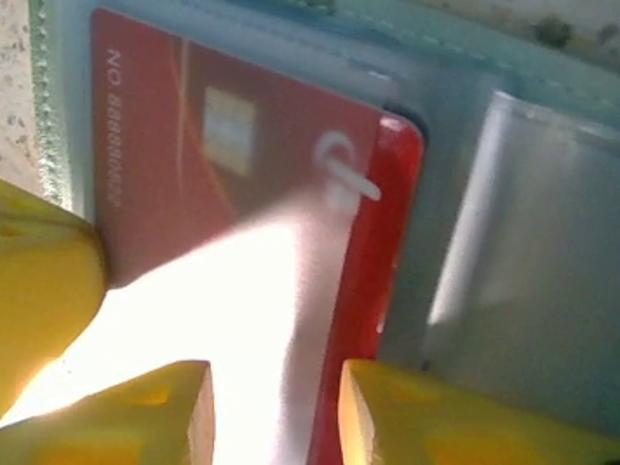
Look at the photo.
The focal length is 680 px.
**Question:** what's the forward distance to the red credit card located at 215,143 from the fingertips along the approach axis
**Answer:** About 0.015 m along the axis.

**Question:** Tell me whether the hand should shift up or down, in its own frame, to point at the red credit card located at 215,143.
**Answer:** Go up.

